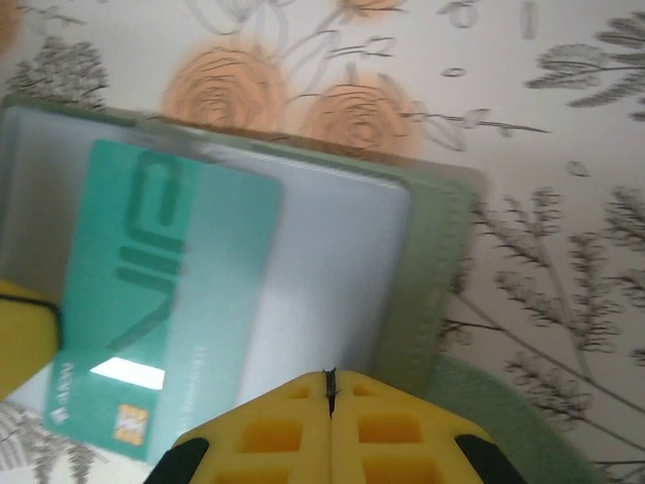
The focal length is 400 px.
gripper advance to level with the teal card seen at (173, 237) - 0.026 metres.
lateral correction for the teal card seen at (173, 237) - Left.
